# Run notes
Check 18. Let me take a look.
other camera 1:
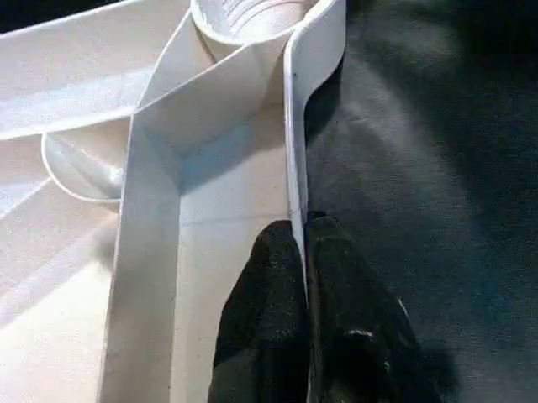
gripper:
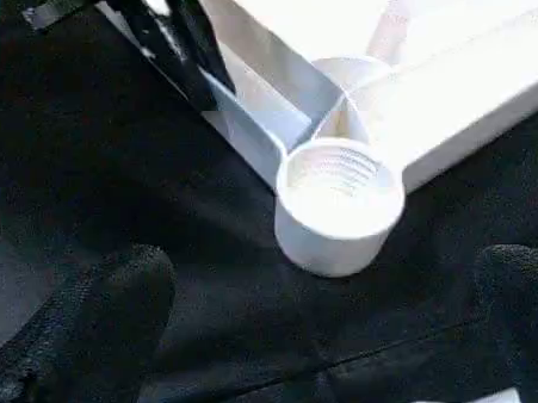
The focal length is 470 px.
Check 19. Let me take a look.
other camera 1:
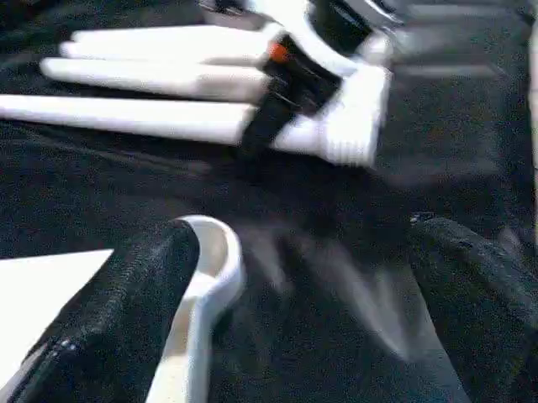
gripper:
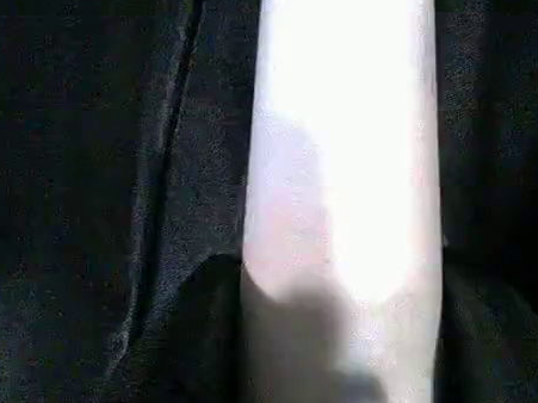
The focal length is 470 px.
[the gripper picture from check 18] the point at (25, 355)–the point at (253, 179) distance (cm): 19
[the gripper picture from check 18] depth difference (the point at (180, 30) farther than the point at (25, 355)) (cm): 20
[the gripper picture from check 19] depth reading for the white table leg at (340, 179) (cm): 9
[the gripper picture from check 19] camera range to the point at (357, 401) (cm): 8
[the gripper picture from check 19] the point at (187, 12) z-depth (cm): 13
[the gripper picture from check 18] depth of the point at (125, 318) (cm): 7
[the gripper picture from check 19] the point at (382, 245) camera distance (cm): 8
